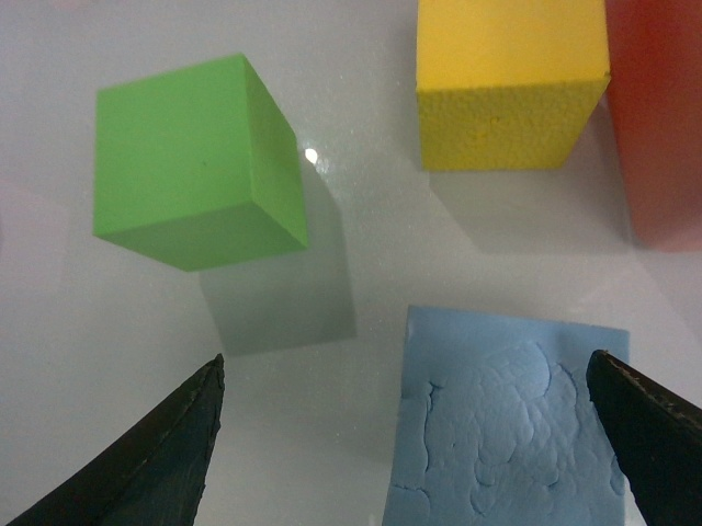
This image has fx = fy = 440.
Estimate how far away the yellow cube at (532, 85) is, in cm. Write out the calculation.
Actual span ≈ 6.0 cm
Edges: (416, 85), (607, 85)
Span in the image = 607 - 416 = 191 px
Depth = focal length * actual span / span in the image = 440 * 6.0 / 191 = 13.8 cm
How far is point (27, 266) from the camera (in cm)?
24.2
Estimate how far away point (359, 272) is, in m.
0.20
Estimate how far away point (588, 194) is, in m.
0.19
